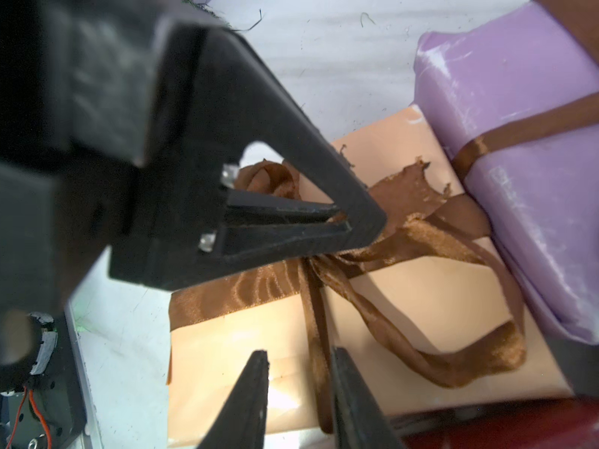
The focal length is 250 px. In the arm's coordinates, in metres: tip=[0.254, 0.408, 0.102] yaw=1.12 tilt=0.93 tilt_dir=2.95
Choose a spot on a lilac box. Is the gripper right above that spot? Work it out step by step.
Lilac box: at (551, 188)
Going straight down, the gripper lands at: (310, 360)
Offset right in the picture ≈ 0.096 m
Offset up in the picture ≈ 0.056 m
Picture right, in the arm's axes = (cos(yaw), sin(yaw)) = (cos(1.12), sin(1.12)) = (0.436, 0.900)
Picture up, in the arm's axes = (-sin(yaw), cos(yaw)) = (-0.900, 0.436)
Move = offset right · picture right + offset up · picture up = 0.096 · (0.436, 0.900) + 0.056 · (-0.900, 0.436) = (-0.009, 0.111) m
New position = tip + move = (0.254, 0.408) + (-0.009, 0.111) = (0.245, 0.519) m
Length of the move = √((-0.009)² + 0.111²) = 0.111 m
Lined up (within 0.02 m)? 0.111 ≥ 0.02, so no
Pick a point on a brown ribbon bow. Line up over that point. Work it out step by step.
Brown ribbon bow: at (436, 223)
Going straight down, the gripper lands at: (310, 360)
Offset right in the picture ≈ 0.058 m
Offset up in the picture ≈ 0.050 m
Picture right, in the arm's axes = (cos(yaw), sin(yaw)) = (cos(1.12), sin(1.12)) = (0.436, 0.900)
Picture up, in the arm's axes = (-sin(yaw), cos(yaw)) = (-0.900, 0.436)
Move = offset right · picture right + offset up · picture up = 0.058 · (0.436, 0.900) + 0.050 · (-0.900, 0.436) = (-0.020, 0.074) m
New position = tip + move = (0.254, 0.408) + (-0.020, 0.074) = (0.234, 0.482) m
Length of the move = √((-0.020)² + 0.074²) = 0.077 m
Lined up to begin with (within 0.02 m)? 0.077 ≥ 0.02, so no
